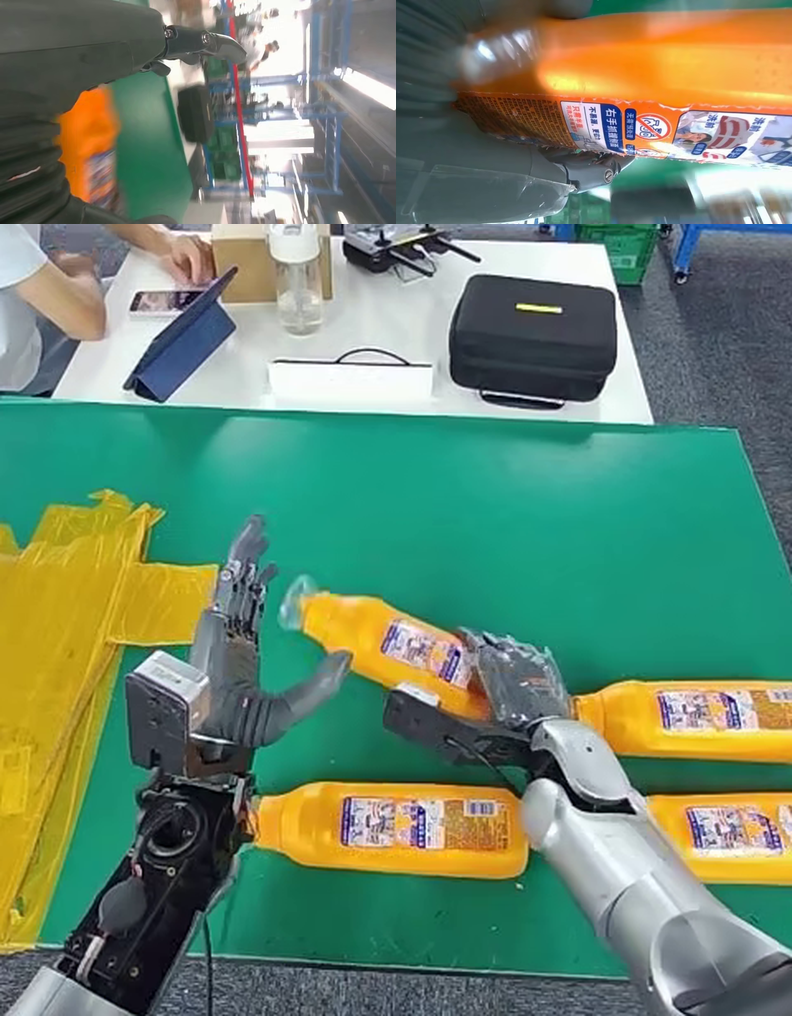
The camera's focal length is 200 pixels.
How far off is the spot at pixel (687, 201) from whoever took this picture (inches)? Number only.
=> 21.3
